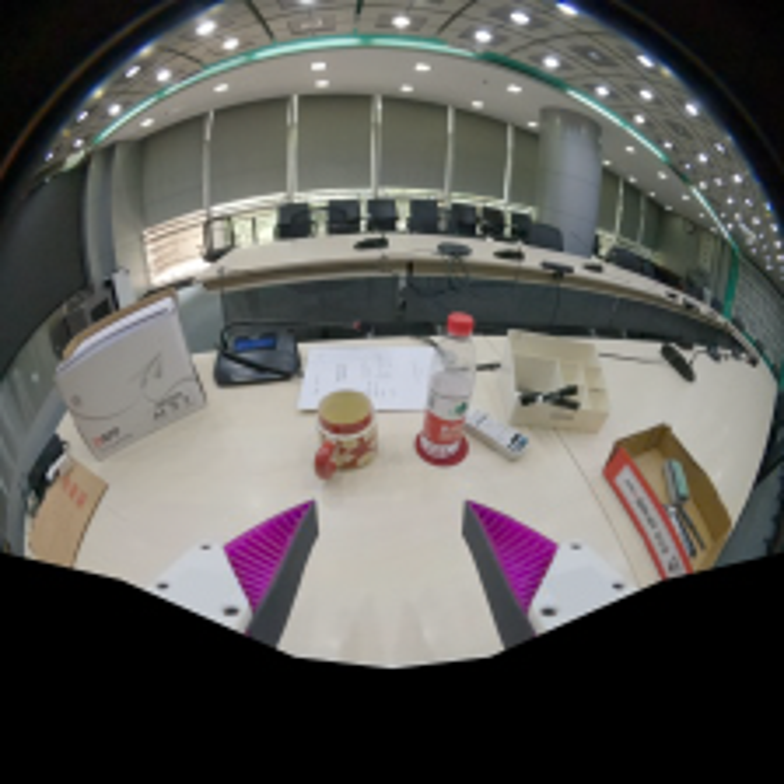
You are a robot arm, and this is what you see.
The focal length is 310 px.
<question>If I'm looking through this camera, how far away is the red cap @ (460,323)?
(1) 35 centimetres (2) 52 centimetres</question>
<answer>(1)</answer>
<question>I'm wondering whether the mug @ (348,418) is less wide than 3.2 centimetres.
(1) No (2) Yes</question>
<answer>(1)</answer>
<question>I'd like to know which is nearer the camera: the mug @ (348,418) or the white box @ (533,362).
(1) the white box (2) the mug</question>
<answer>(2)</answer>
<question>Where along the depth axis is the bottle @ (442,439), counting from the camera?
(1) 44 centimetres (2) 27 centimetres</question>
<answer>(1)</answer>
